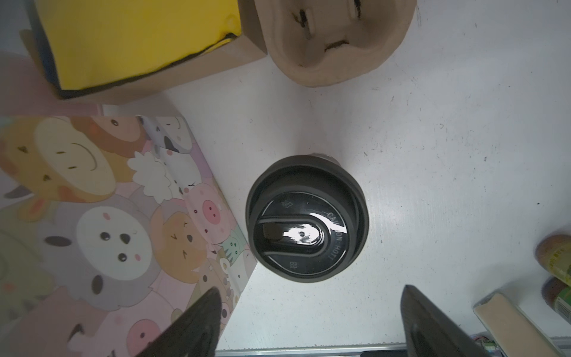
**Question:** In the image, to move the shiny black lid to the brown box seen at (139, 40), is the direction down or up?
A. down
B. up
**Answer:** B. up

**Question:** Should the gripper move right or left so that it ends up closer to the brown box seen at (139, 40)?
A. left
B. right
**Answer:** A. left

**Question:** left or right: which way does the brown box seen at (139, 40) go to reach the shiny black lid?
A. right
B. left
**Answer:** A. right

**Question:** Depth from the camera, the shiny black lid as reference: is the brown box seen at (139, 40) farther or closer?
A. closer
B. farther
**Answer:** B. farther

